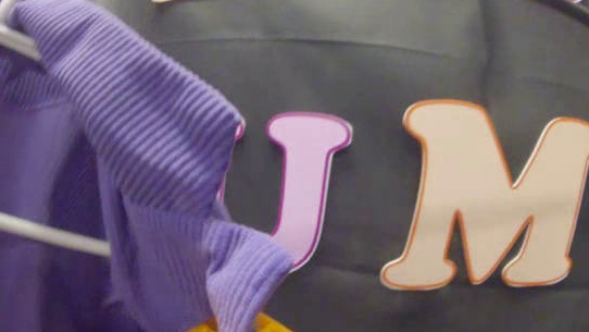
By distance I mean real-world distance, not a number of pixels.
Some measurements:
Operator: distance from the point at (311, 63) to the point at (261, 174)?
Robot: Measured in 3D, the distance from the point at (311, 63) to the point at (261, 174) is 210 mm.
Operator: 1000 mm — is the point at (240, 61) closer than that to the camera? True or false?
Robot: True.
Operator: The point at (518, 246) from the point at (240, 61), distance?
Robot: The point at (240, 61) lies at a distance from the point at (518, 246) of about 556 mm.
